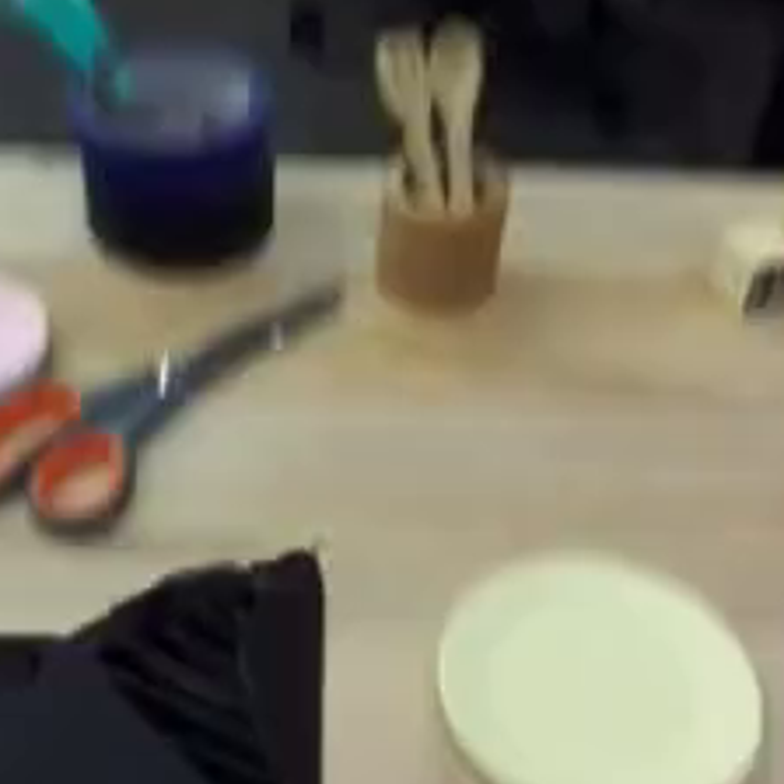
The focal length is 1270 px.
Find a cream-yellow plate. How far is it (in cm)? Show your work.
Position in the image: (600, 687)
Edge pixels: (442, 639), (758, 752)
Size in the image = √((758 − 442)² + (752 − 639)²) = 336 px
True size ≈ 11.5 cm
Depth = focal length × true size / size in the image = 1270 × 11.5 / 336 = 43.5 cm
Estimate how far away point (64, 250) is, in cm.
63.4
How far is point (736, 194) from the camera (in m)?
0.691
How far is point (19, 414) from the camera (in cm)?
53.3
